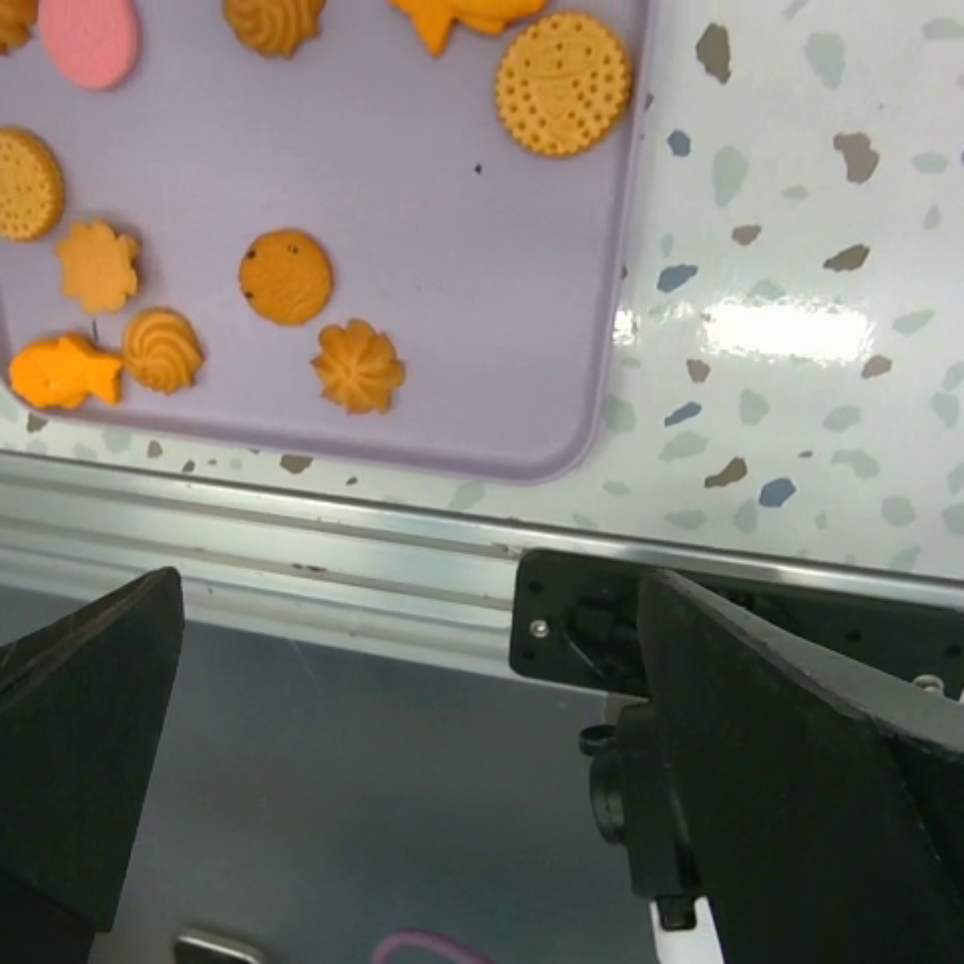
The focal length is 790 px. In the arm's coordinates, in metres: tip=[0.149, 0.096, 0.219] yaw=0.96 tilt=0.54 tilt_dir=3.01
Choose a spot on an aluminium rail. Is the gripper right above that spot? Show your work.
Aluminium rail: pixel (262, 545)
Going straight down, the gripper lands at: (544, 347)
Gap right in the picture ≈ -0.143 m
Gap up in the picture ≈ -0.115 m
Picture right, in the arm's axes = (cos(yaw), sin(yaw)) = (cos(0.96), sin(0.96)) = (0.574, 0.819)
Picture up, in the arm's axes = (-sin(yaw), cos(yaw)) = (-0.819, 0.574)
Move = gap right · picture right + gap up · picture up = -0.143 · (0.574, 0.819) + (-0.115) · (-0.819, 0.574) = (0.012, -0.183) m
Target = tip + move = (0.149, 0.096) + (0.012, -0.183) = (0.161, -0.087) m
Distance to move = √(0.012² + (-0.183)²) = 0.183 m
Lined up (within 0.02 m)? 0.183 ≥ 0.02, so no
